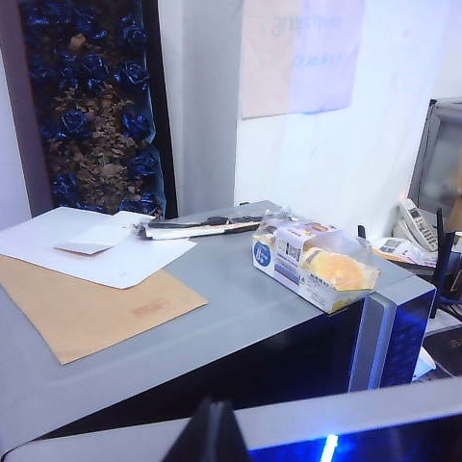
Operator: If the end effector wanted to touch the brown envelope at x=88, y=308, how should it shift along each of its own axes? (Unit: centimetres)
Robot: Left by 15.4 cm, down by 18.4 cm, forward by 26.0 cm.
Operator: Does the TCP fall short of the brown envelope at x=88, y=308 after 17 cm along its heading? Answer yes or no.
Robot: Yes.
